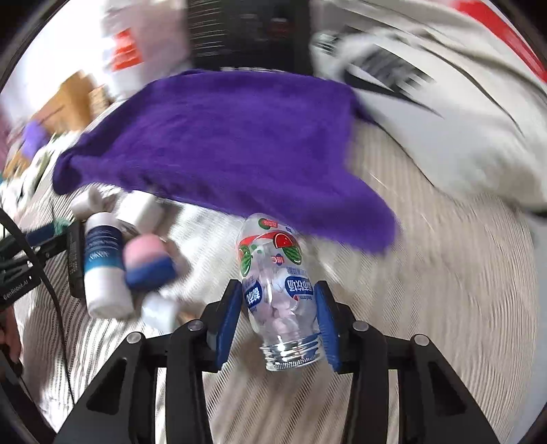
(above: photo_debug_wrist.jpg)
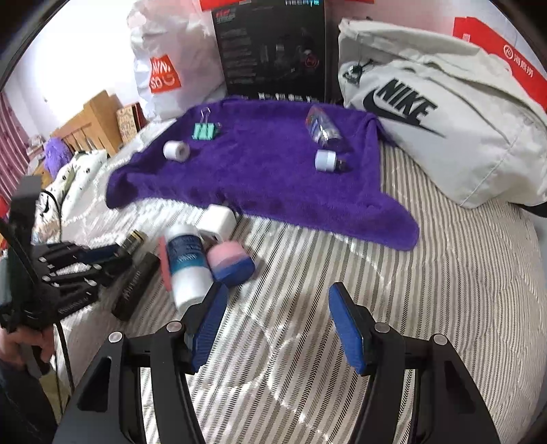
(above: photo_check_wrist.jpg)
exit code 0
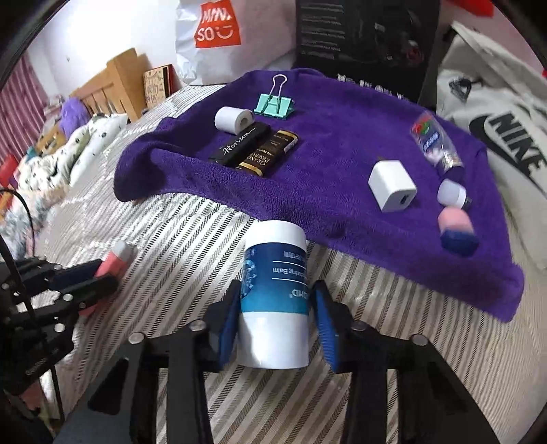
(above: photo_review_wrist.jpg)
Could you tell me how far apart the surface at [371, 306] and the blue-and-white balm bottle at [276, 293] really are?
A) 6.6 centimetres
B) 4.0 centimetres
A) 6.6 centimetres

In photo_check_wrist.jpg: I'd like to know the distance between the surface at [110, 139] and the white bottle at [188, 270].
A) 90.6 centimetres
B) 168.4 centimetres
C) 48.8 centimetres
A) 90.6 centimetres

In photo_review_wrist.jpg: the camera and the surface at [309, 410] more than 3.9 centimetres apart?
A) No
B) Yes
B) Yes

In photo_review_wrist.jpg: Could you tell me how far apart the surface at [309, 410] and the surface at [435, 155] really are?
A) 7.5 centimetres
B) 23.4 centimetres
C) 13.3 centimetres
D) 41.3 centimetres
B) 23.4 centimetres

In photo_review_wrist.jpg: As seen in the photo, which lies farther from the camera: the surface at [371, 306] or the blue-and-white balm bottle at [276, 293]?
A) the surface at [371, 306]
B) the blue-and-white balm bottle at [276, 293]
A) the surface at [371, 306]

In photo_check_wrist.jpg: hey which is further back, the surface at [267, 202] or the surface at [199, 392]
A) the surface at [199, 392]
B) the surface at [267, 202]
B) the surface at [267, 202]

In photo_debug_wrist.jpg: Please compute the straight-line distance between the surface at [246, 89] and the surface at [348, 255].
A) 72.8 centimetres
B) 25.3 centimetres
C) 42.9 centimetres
B) 25.3 centimetres

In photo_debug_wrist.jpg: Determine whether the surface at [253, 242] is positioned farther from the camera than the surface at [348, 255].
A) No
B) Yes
A) No

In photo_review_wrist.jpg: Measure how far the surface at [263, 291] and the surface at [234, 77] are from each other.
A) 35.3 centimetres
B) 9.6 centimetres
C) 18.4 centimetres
A) 35.3 centimetres

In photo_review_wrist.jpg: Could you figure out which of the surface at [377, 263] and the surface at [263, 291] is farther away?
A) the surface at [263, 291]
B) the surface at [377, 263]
B) the surface at [377, 263]

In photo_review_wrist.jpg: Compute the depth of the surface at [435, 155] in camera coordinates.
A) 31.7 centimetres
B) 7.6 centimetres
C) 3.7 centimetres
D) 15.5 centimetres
D) 15.5 centimetres

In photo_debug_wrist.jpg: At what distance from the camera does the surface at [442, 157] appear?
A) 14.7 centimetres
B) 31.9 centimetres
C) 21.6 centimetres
A) 14.7 centimetres

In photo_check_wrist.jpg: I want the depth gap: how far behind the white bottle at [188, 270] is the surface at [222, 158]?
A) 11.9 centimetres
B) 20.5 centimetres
A) 11.9 centimetres

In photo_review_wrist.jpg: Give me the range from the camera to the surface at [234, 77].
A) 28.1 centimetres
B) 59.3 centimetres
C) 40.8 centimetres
A) 28.1 centimetres

